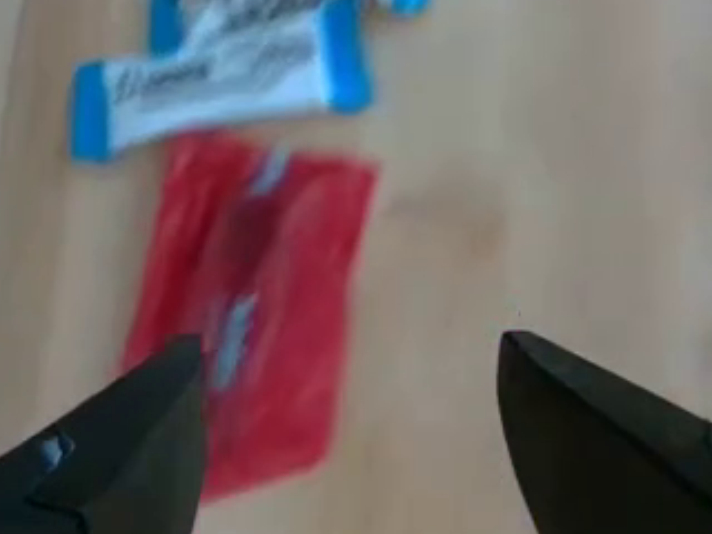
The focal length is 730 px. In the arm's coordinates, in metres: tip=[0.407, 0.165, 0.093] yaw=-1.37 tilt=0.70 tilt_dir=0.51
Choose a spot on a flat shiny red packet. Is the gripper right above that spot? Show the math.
Flat shiny red packet: pixel (248, 308)
Going straight down, the gripper lands at: (430, 419)
Gap right in the picture ~ -0.048 m
Gap up in the picture ~ 0.031 m
Picture right, in the arm's axes = (cos(yaw), sin(yaw)) = (cos(-1.37), sin(-1.37)) = (0.199, -0.980)
Picture up, in the arm's axes = (-sin(yaw), cos(yaw)) = (0.980, 0.199)
Move = gap right * picture right + gap up * picture up = -0.048 * (0.199, -0.980) + 0.031 * (0.980, 0.199) = (0.021, 0.053) m
Goal = tip + move = (0.407, 0.165) + (0.021, 0.053) = (0.428, 0.218) m
Distance to move = sqrt(0.021**2 + 0.053**2) = 0.057 m
Lined up (within 0.02 m)? 0.057 >= 0.02, so no
